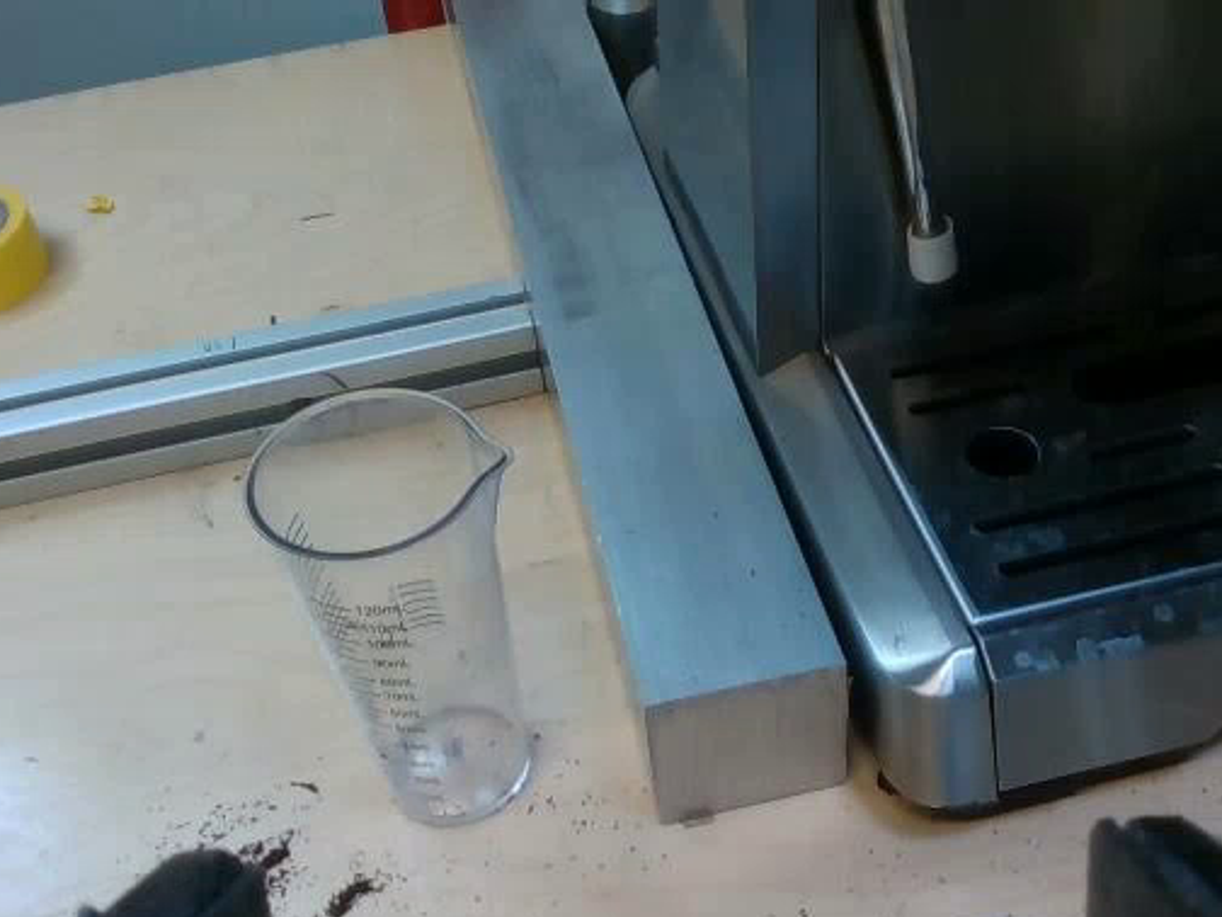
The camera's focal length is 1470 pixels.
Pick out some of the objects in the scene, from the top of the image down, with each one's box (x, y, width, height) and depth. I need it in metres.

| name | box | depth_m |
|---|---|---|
| rectangular metal bar | [453, 0, 396, 820] | 0.357 |
| clear plastic measuring cup | [245, 388, 286, 437] | 0.357 |

